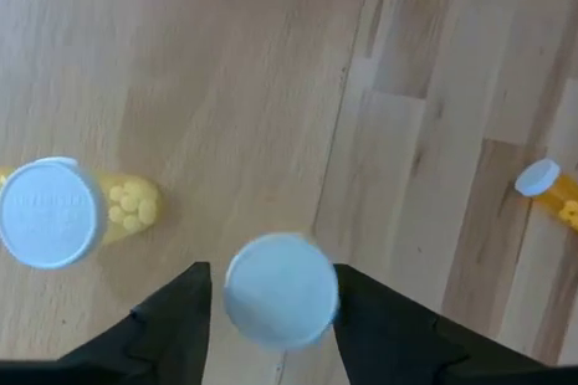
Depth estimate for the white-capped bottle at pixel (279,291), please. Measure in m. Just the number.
0.091
